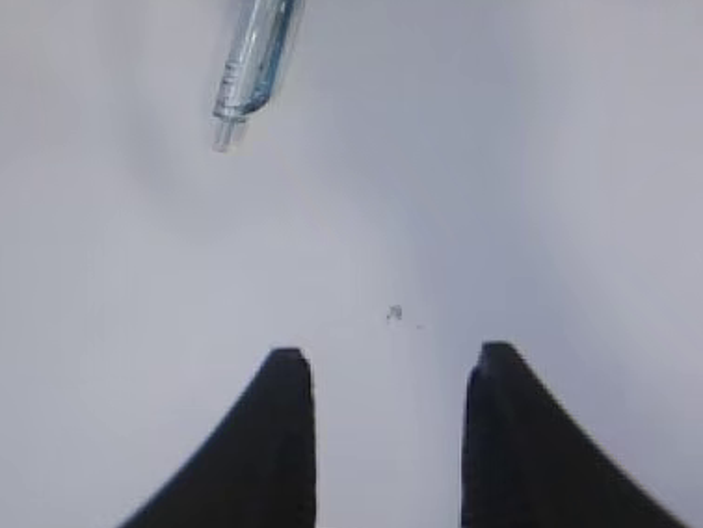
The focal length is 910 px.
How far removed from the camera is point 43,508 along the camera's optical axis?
1.206ft

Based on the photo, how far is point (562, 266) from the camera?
28.3 centimetres

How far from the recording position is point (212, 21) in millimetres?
288

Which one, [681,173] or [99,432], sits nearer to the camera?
[681,173]

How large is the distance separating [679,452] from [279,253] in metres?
0.143

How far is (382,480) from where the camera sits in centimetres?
32.4

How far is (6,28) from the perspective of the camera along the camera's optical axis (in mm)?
308

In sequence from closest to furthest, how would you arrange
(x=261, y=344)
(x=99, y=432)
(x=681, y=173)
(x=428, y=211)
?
(x=681, y=173) < (x=428, y=211) < (x=261, y=344) < (x=99, y=432)

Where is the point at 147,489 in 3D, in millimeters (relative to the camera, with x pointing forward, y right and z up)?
(351, -75, -83)

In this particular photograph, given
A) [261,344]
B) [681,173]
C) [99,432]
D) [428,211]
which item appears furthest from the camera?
[99,432]

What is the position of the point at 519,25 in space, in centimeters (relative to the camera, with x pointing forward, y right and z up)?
(26.3, 5.0, 7.0)

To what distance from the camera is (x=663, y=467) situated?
0.295 metres

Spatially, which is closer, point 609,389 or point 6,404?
point 609,389

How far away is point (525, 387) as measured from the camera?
105 millimetres

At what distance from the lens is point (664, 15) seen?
251mm

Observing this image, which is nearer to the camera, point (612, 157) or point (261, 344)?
point (612, 157)

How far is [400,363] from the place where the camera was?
12.13 inches

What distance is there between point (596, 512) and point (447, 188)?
209mm

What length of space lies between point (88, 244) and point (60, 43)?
70 mm

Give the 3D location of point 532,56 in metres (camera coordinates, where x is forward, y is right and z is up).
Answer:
(0.265, 0.054, 0.061)

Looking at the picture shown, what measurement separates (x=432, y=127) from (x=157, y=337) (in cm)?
12.6

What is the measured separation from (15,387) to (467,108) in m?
0.201
